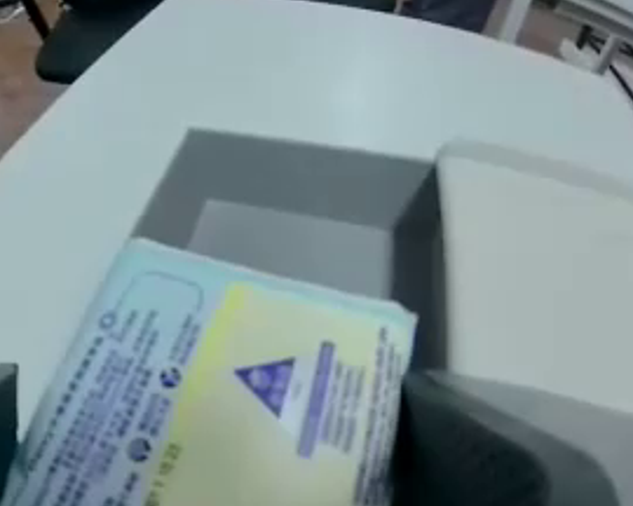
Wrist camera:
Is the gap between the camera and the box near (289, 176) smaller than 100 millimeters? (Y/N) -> N.
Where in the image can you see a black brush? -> I can't see the black brush here.
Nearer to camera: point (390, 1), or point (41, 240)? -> Point (41, 240).
